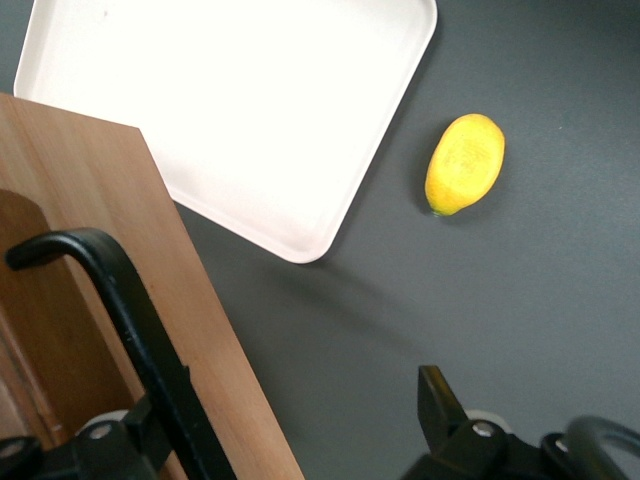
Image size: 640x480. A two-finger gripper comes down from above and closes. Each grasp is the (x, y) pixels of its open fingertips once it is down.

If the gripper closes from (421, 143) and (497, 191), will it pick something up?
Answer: Yes

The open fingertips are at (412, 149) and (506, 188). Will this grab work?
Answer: Yes

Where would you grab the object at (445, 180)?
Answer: [[420, 149], [498, 186]]

